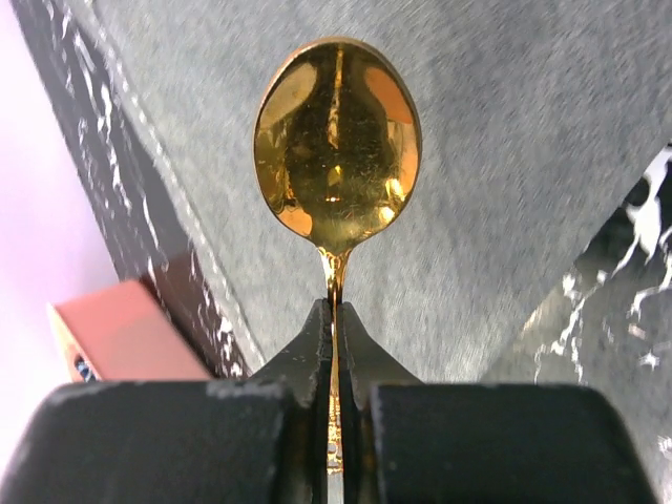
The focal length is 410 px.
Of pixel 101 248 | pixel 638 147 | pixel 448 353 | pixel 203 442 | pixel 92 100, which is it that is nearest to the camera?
pixel 203 442

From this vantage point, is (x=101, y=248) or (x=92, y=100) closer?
(x=92, y=100)

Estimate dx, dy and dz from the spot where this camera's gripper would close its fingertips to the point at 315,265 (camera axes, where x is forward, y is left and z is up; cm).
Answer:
(7.7, 1.2, 1.5)

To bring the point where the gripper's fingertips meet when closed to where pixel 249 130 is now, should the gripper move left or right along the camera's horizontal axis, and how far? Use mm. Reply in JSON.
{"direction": "left", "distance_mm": 46}

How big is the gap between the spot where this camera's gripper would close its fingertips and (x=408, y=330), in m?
0.061

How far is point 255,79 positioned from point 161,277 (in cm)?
26.3

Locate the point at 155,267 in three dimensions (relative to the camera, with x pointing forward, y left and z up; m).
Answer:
(0.395, 0.178, -0.010)

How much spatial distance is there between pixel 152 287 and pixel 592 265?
406mm

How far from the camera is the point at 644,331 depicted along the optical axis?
0.423 ft

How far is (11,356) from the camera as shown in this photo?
0.482 m

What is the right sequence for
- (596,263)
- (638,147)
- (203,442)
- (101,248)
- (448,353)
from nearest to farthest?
(203,442) < (638,147) < (596,263) < (448,353) < (101,248)

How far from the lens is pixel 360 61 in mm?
96

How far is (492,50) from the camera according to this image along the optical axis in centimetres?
12.6

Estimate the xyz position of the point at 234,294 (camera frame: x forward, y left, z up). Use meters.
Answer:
(0.302, 0.078, -0.028)

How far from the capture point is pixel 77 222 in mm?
498

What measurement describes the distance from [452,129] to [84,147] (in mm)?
391

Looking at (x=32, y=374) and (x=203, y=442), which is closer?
(x=203, y=442)

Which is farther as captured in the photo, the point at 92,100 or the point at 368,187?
the point at 92,100

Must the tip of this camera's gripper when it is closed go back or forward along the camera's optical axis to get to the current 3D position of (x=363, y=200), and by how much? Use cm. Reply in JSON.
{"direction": "back", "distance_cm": 3.2}

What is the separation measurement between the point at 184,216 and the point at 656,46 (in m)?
0.281

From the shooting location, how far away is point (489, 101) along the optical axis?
0.429ft

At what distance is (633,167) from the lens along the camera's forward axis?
11.2 centimetres

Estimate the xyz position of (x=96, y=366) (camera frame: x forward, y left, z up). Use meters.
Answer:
(0.362, 0.217, -0.098)

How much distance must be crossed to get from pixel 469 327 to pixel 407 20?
0.391 feet

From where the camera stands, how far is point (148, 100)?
27.2 centimetres

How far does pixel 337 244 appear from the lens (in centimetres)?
12.4

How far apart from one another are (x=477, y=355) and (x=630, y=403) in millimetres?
55
